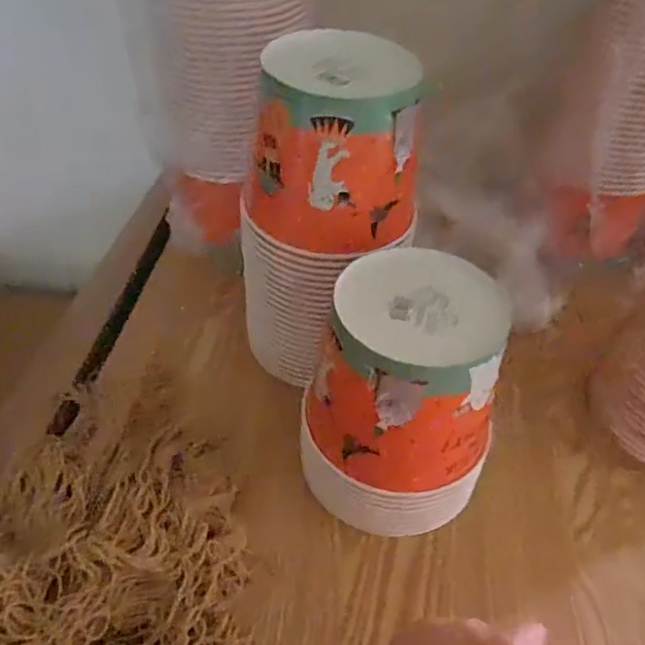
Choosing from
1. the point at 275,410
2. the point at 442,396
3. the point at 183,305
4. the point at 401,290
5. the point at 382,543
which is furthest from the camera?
the point at 183,305

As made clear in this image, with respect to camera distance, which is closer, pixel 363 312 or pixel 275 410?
pixel 363 312

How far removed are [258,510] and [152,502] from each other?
0.089m

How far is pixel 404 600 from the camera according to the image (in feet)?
1.620

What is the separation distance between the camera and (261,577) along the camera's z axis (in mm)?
481

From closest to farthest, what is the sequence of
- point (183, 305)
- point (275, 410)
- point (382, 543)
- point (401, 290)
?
1. point (401, 290)
2. point (382, 543)
3. point (275, 410)
4. point (183, 305)

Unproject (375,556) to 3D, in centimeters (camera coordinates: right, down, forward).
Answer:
(4.4, 19.3, 51.4)

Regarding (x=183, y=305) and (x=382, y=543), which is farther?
(x=183, y=305)

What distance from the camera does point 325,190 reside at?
487mm

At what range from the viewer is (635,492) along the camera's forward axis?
0.580 m

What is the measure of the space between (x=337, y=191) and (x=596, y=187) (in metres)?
0.369

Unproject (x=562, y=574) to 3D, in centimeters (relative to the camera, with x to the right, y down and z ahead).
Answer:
(20.6, 21.7, 53.5)

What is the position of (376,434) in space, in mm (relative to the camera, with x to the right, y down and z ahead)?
(39, 82, 456)

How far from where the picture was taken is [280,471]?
1.848 ft

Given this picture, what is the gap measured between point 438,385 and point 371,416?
58mm

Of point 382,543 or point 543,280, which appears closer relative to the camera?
point 382,543

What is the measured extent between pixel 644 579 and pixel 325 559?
278 mm

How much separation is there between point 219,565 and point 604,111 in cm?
59.4

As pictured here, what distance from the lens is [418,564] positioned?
20.24 inches

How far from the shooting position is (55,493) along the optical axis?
48.6 cm

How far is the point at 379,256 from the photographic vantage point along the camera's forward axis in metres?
0.477

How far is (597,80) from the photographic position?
0.673m

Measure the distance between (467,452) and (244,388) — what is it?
0.243 m
